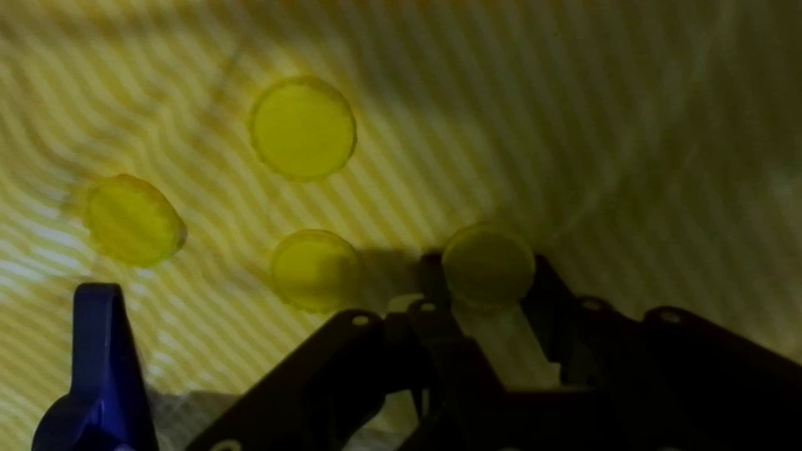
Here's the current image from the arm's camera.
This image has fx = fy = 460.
Edge to edge, how wide is the yellow chip near (489, 262) (inches)?
Just about 1.3 in.
Would you mind estimating how wide the half-shaded chip near (315, 270) is (inches)?
Something like 1.3 in.
Tell me how far into the scene the half-shaded chip near (315, 270) sits, measured from the camera. (in inches)
Roughly 6.5 in.
